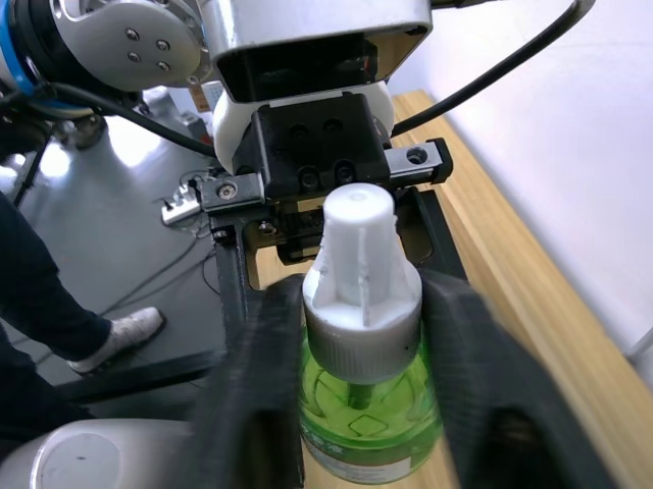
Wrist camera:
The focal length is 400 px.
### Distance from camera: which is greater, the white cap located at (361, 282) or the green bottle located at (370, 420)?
green bottle

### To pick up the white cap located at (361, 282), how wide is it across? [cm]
2.5

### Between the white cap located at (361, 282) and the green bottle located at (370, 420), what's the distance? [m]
0.042

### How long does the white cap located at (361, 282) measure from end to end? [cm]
4.3

